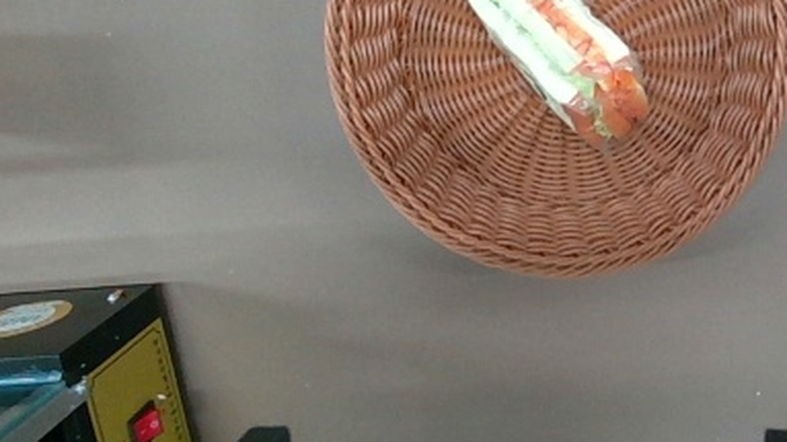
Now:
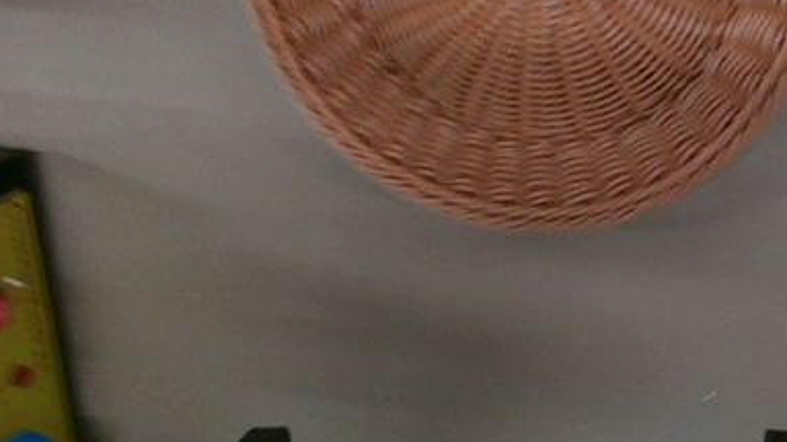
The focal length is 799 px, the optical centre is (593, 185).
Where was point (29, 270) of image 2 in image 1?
[168, 385]
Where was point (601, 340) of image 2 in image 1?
[660, 360]
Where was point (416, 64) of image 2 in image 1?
[478, 158]
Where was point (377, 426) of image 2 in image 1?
out of view
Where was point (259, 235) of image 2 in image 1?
[360, 322]
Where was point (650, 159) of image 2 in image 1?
[681, 201]
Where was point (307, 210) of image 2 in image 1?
[399, 294]
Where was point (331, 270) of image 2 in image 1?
[425, 341]
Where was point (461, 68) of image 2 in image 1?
[515, 155]
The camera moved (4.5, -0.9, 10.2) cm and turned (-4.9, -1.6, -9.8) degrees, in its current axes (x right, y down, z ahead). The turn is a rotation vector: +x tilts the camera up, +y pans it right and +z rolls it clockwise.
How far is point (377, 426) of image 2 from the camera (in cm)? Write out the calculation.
Same point in image 1: out of view, so can't triangulate
Depth by eye: about 55.1 cm
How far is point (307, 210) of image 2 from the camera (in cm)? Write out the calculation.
Same point in image 1: (399, 294)
Lens distortion: small
Without the rotation = (399, 294) rotated by (4.9, 1.6, 9.8) degrees = (414, 193)
Parallax in x = 414 - 307 = 107 px
Pixels from centre = 414 - 593 = -179 px
Depth = (focal length * move right - pixels from centre * move ahead) / parallax = (799 * 4.5 - (-179) * 10.2) / 107 = (3595.5 - (-1825.8)) / 107 = 5421.3 / 107 = 50.7 cm
